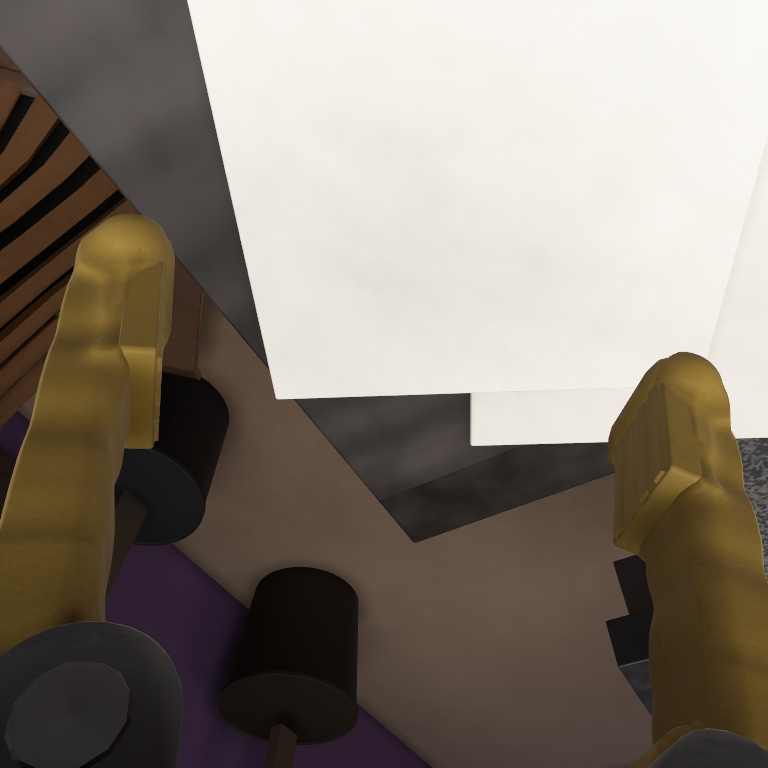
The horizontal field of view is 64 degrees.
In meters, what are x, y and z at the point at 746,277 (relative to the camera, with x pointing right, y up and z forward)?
(0.135, 0.040, 0.229)

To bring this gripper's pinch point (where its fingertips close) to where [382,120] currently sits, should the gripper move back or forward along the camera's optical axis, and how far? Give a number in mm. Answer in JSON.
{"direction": "forward", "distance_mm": 65}

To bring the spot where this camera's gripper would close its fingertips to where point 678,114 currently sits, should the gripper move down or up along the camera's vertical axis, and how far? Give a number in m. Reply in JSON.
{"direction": "up", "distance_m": 0.076}

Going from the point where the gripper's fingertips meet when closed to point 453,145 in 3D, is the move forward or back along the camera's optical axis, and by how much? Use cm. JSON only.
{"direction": "forward", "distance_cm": 6.9}

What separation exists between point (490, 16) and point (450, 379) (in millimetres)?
132

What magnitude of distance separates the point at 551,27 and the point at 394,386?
141 millimetres

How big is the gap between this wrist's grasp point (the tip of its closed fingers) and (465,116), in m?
0.102

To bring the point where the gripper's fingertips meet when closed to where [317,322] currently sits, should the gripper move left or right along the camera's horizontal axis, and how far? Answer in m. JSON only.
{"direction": "left", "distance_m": 0.032}

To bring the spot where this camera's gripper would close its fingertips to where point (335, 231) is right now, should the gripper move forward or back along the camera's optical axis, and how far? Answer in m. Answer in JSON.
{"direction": "forward", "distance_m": 0.088}

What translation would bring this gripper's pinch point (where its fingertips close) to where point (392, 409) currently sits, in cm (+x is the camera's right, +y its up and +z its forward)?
(-0.2, -2.1, 14.2)

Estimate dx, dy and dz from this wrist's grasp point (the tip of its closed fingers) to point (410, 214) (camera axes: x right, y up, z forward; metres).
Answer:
(0.004, 0.051, 0.083)

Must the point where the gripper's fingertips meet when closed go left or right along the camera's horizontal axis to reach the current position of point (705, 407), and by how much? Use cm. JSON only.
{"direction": "right", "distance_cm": 5.8}

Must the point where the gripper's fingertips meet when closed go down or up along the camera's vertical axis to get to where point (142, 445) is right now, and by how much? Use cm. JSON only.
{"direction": "down", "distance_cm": 2.0}

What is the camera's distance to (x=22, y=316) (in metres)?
0.654

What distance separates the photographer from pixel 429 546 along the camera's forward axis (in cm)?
151.3

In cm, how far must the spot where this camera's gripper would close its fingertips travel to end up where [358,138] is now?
10.1

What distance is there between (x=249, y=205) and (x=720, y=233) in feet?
0.549

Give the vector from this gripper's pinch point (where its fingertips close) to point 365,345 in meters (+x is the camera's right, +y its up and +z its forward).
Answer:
(-0.013, 0.006, 0.116)

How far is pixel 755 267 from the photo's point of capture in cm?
22.6

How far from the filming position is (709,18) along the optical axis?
18.0 centimetres
